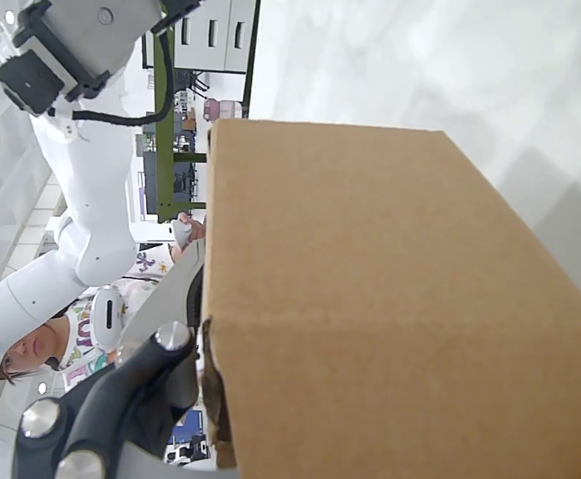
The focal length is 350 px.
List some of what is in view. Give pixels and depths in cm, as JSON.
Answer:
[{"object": "carton", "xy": [393, 341], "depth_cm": 6.5}]

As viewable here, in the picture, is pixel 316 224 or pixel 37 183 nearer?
pixel 316 224

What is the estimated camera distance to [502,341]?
0.068m

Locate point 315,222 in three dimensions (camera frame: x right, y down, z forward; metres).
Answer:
(0.005, -0.005, 0.084)

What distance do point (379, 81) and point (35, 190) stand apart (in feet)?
22.763

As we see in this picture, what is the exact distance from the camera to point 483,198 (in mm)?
102

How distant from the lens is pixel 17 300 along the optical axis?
447 millimetres

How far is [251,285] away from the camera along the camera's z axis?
0.219ft

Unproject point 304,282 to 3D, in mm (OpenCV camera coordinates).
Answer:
(2, 8, 70)

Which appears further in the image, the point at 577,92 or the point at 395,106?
the point at 395,106

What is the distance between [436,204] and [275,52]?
15.35 inches

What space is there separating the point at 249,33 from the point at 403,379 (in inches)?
63.13

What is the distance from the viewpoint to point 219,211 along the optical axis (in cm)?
8.2

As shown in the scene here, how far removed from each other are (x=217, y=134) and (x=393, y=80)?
14.7cm

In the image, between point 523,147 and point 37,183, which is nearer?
point 523,147

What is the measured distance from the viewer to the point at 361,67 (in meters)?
0.241

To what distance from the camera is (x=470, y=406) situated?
0.210ft

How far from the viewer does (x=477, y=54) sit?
0.511ft
